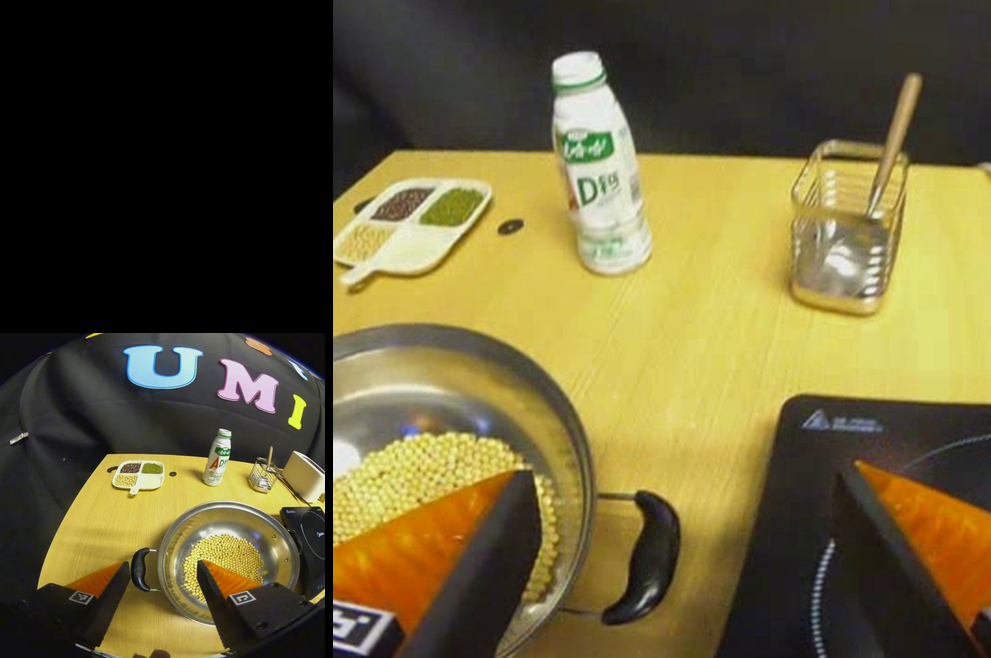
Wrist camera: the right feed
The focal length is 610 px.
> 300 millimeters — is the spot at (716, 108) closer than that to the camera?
No.
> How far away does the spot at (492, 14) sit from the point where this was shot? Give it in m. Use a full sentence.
In camera coordinates, the spot at (492, 14) has a depth of 0.651 meters.
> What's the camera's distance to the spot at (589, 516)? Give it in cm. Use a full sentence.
In camera coordinates, the spot at (589, 516) has a depth of 27.3 centimeters.
